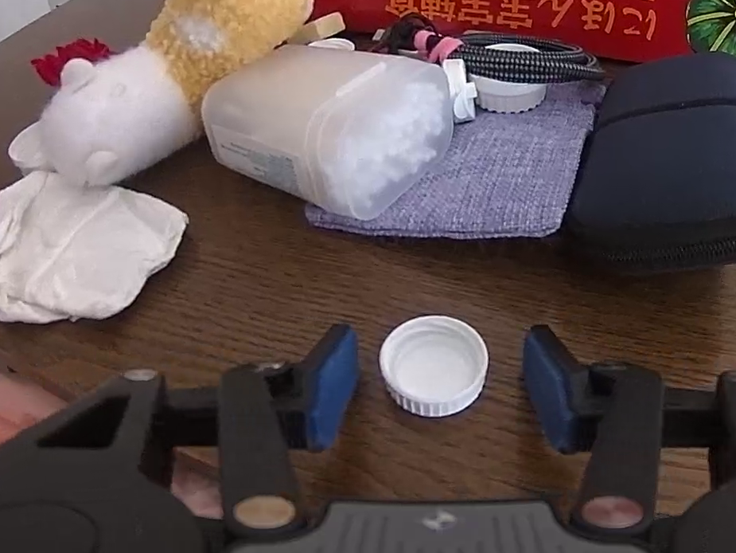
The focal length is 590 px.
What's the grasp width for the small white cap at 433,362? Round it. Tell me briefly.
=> That'd be about 3 centimetres.
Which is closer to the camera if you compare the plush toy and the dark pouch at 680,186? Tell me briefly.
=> It looks like the dark pouch is nearer.
